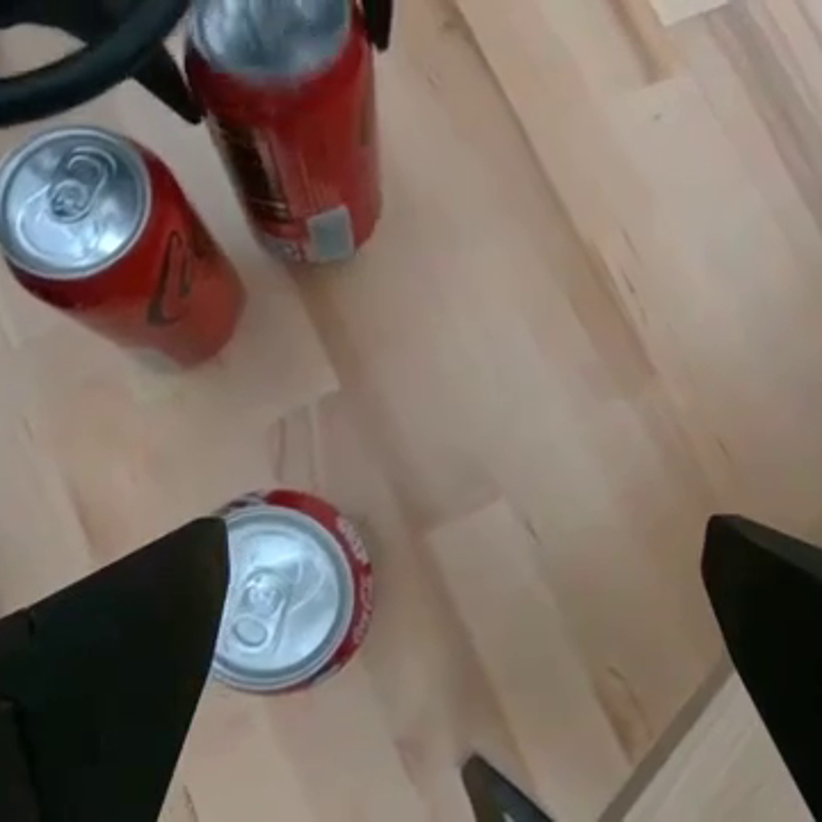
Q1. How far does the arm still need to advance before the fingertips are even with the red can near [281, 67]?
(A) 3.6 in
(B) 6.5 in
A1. B

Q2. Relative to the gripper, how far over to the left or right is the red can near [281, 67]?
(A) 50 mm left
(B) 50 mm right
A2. A

